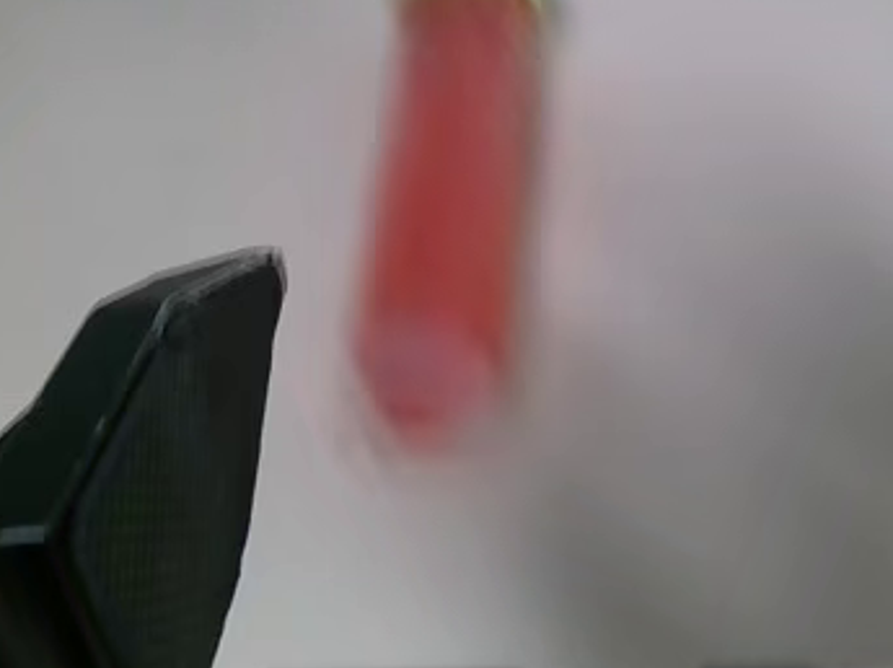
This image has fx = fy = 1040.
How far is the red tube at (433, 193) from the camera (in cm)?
21.2
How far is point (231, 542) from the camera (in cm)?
8.4
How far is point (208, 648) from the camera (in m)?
0.078
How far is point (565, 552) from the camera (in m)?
0.171
